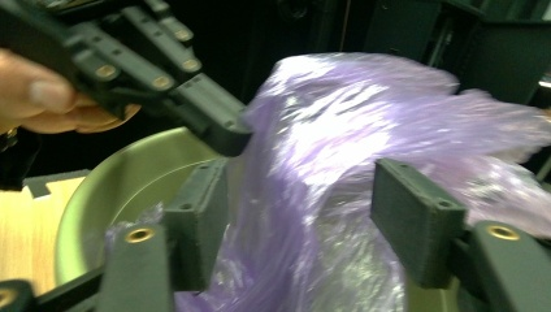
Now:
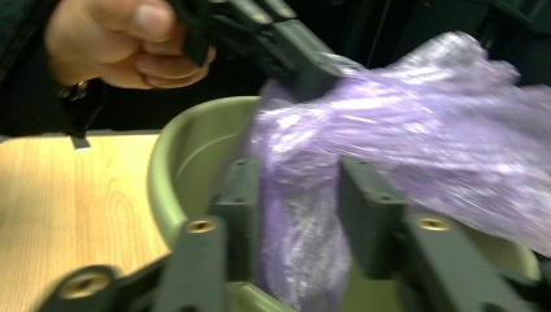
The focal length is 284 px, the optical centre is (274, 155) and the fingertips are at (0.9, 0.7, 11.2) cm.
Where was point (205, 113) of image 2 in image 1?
[138, 152]
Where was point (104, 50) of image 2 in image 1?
[15, 110]
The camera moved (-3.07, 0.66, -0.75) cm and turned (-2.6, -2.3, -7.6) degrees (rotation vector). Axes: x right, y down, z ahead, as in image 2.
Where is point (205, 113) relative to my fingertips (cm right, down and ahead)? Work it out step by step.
Same point in image 1: (138, 152)
Lens distortion: small
Without the rotation = (138, 152) rotated by (2.6, 2.3, 7.6) degrees = (154, 122)
Shift in x = 154 - 205 = -51 px
Pixels from centre = 154 - 274 = -120 px
Depth = (focal length × move right - pixels from centre × move ahead) / shift = (284 × (-3.07) - (-120) × (-0.75)) / (-51) = (-871.88 - 90) / (-51) = -961.88 / (-51) = 18.9 cm
Right of the camera = (x - centre x) × depth / focal length = (205 - 274) × 18.9 / 284 = -4.6 cm
Down from the camera = (y - centre y) × depth / focal length = (113 - 155) × 18.9 / 284 = -2.8 cm
From the fingertips = (right, down, depth) - fingertips = (-4.6, -2.8, 18.9) - (0.9, 0.7, 11.2) = (-5.5, -3.5, 7.7) cm
If I closed now, would that point be between the fingertips? no
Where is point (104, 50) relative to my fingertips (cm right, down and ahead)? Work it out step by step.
Same point in image 1: (15, 110)
Lens distortion: small
Without the rotation = (15, 110) rotated by (2.6, 2.3, 7.6) degrees = (41, 66)
Shift in x = 41 - 104 = -63 px
Pixels from centre = 41 - 274 = -233 px
Depth = (focal length × move right - pixels from centre × move ahead) / shift = (284 × (-3.07) - (-233) × (-0.75)) / (-63) = (-871.88 - 174.75) / (-63) = -1046.63 / (-63) = 16.6 cm
Right of the camera ≈ -10.0 cm
Down from the camera ≈ -6.3 cm
From the fingertips = (right, down, depth) - fingertips = (-10.0, -6.3, 16.6) - (0.9, 0.7, 11.2) = (-10.9, -7.0, 5.4) cm
If I closed now, would that point be between the fingertips? no
